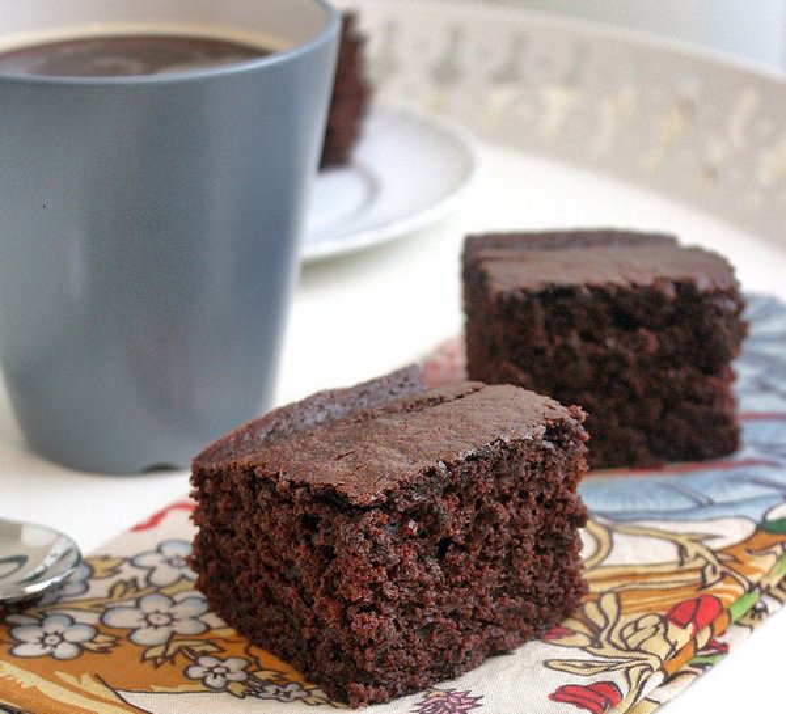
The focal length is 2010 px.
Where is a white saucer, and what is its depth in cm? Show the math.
Location: (389, 184)
Opposite edges: (303, 246), (463, 131)
Size in the image = sqrt((463 - 303)**2 + (246 - 131)**2) = 197 px
Real size ~ 5.5 cm
Distance from the camera = focal length * real size / size in the image = 2010 * 5.5 / 197 = 56.1 cm
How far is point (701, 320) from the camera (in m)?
0.439
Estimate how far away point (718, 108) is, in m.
0.571
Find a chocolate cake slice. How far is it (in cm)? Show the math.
Location: (393, 531)
Opposite edges: (193, 566), (582, 503)
Size in the image = sqrt((582 - 193)**2 + (566 - 503)**2) = 394 px
Real size ~ 7.3 cm
Distance from the camera = focal length * real size / size in the image = 2010 * 7.3 / 394 = 37.2 cm
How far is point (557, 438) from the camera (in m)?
0.379
